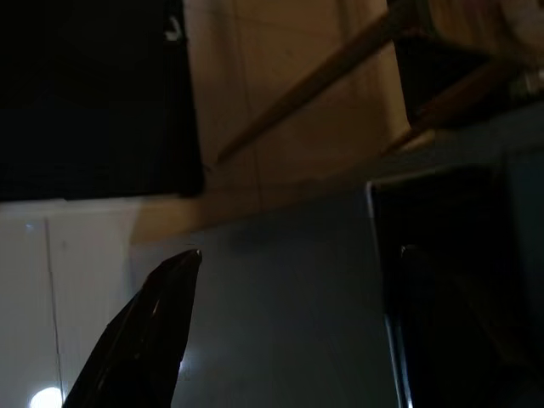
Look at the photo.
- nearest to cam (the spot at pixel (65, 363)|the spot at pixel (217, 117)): The spot at pixel (65, 363).
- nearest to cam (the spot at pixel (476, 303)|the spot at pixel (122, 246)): The spot at pixel (476, 303).
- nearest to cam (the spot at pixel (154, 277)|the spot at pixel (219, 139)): The spot at pixel (154, 277).
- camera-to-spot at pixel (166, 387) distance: 79mm.
